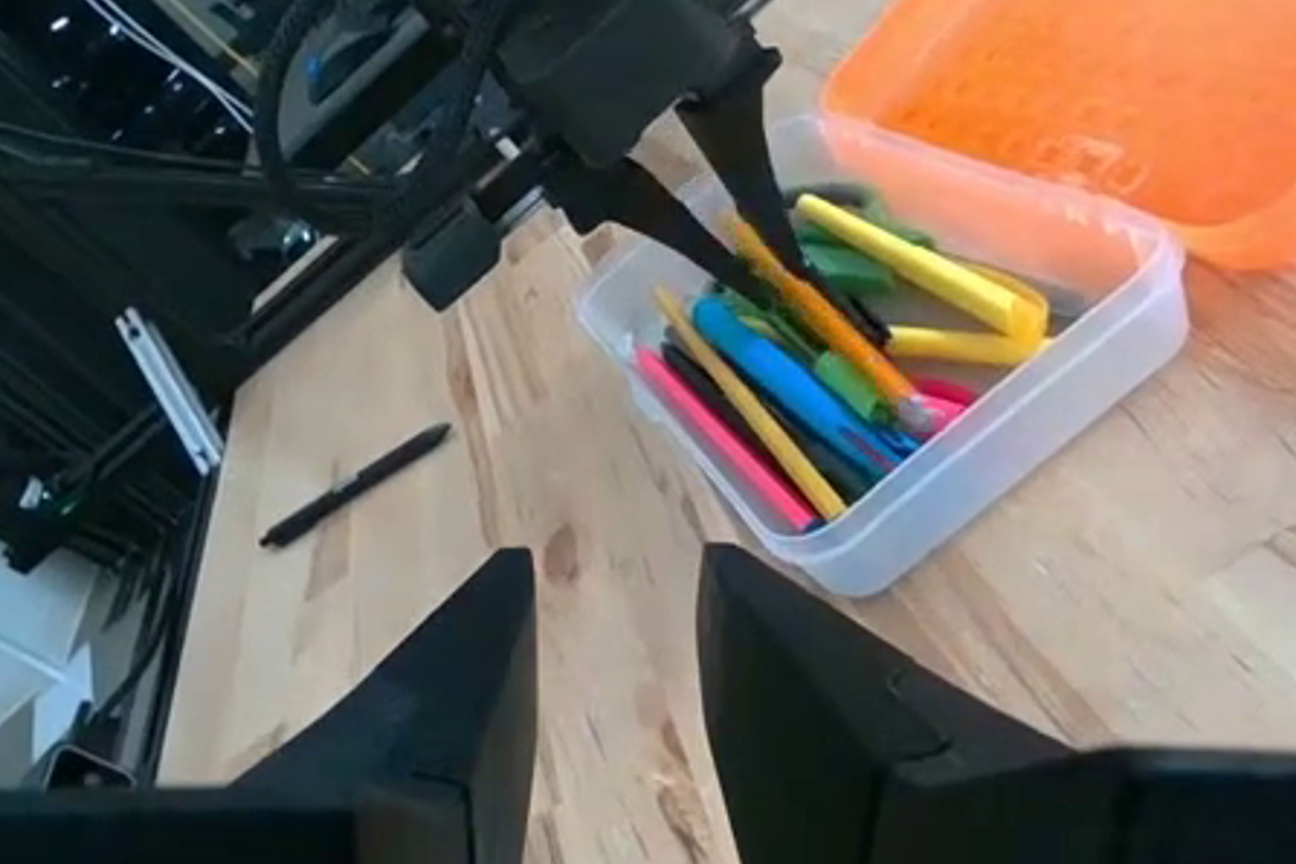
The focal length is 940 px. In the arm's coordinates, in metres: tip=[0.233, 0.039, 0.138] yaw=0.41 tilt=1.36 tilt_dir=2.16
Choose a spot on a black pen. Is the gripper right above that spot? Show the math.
Black pen: at (424, 445)
Going straight down, the gripper lands: below the picture
Offset right in the picture ~ -0.198 m
Offset up in the picture ~ 0.323 m
Picture right, in the arm's axes = (cos(yaw), sin(yaw)) = (cos(0.41), sin(0.41)) = (0.917, 0.399)
Picture up, in the arm's axes = (-sin(yaw), cos(yaw)) = (-0.399, 0.917)
Move = offset right * picture right + offset up * picture up = -0.198 * (0.917, 0.399) + 0.323 * (-0.399, 0.917) = (-0.310, 0.217) m
Target = tip + move = (0.233, 0.039) + (-0.310, 0.217) = (-0.077, 0.256) m
Length of the move = sqrt((-0.310)**2 + 0.217**2) = 0.378 m
Lined up (within 0.02 m)? 0.378 >= 0.02, so no
